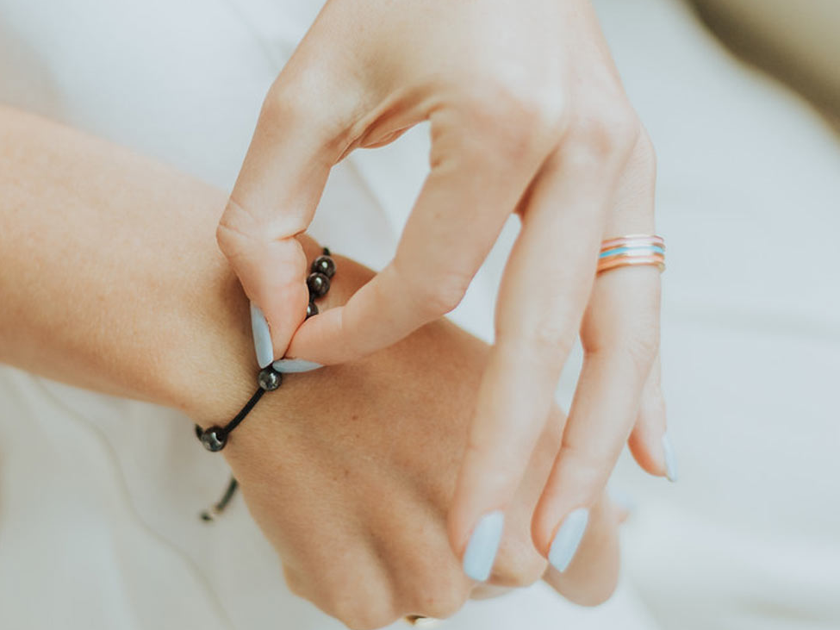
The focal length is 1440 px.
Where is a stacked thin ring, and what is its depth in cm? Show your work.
Location: (631, 252)
Edge pixels: (599, 257), (663, 248)
Span in pixels = √((663 − 599)² + (257 − 248)²) = 65 px
True span ≈ 1.6 cm
Depth = focal length × true span / span in pixels = 1440 × 1.6 / 65 = 35.4 cm
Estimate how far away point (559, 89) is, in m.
0.33
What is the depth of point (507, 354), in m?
0.33
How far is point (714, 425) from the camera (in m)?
0.43
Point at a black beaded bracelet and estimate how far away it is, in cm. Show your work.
Location: (264, 378)
Edge pixels: (202, 520), (330, 254)
Span in pixels = √((330 − 202)² + (520 − 254)²) = 295 px
True span ≈ 7.5 cm
Depth = focal length × true span / span in pixels = 1440 × 7.5 / 295 = 36.6 cm
